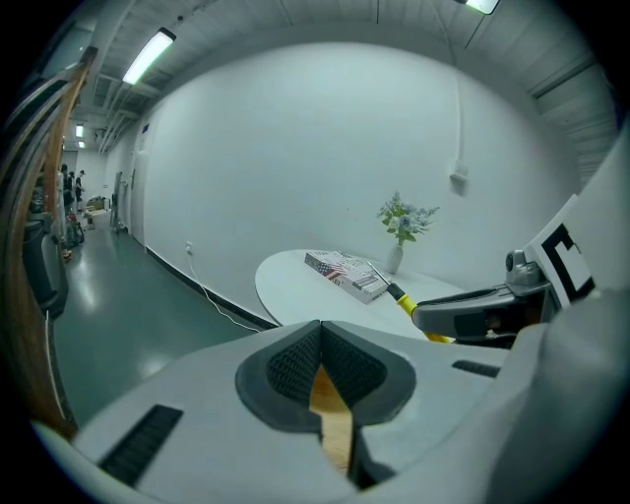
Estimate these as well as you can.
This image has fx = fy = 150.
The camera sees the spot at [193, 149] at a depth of 88 cm.
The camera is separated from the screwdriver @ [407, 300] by 15 cm.
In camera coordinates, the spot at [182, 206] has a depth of 100 cm.
